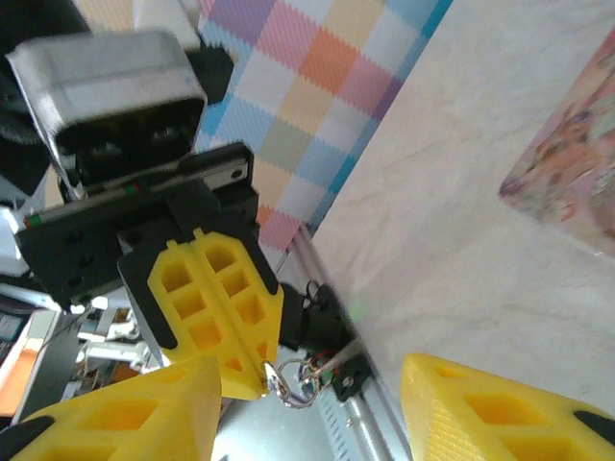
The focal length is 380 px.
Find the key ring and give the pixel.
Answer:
(296,383)

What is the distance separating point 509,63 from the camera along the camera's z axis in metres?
0.464

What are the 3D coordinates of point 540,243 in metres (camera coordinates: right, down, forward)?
(0.223, 0.011, 0.352)

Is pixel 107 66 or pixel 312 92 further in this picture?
pixel 312 92

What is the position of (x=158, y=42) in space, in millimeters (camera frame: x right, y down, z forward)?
(-39, -51, 101)

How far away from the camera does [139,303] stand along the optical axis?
12.9 cm

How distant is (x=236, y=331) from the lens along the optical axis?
138 millimetres

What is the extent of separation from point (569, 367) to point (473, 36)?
0.465m

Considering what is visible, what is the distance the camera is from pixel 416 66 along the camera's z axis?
0.650 meters

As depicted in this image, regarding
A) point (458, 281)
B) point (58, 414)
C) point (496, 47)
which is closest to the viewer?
point (58, 414)

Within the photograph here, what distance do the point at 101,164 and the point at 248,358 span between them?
0.270 feet

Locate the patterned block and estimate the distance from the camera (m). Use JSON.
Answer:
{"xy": [567, 173], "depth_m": 0.263}

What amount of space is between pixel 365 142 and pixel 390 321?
0.422 m

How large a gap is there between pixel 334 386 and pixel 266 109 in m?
0.495

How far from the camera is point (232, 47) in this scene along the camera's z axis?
2.115 ft

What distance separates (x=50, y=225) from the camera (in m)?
0.132

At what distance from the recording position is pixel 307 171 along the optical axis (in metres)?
0.785

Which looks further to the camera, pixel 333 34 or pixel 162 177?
pixel 333 34

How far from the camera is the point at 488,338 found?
36.4cm
